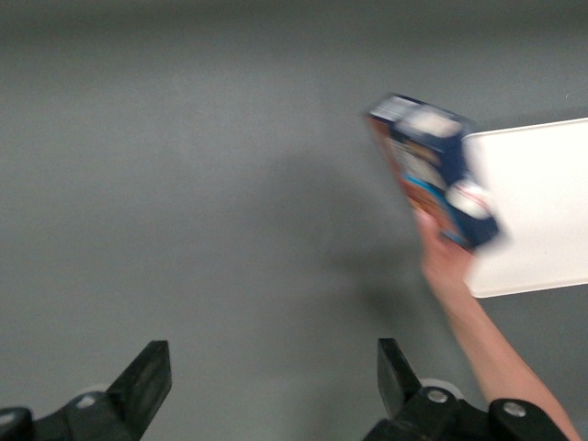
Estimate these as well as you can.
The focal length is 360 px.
hey which is further back, the spot at pixel (x=430, y=389) or the spot at pixel (x=299, y=286)
My answer is the spot at pixel (x=299, y=286).
Say whether the spot at pixel (x=469, y=409) sits closer to the lens than the spot at pixel (x=310, y=41) does.
yes
Has the spot at pixel (x=75, y=424) got more than 6 cm of space between it and the camera?
yes
The spot at pixel (x=267, y=186) is less than 77 cm from camera, true?
yes
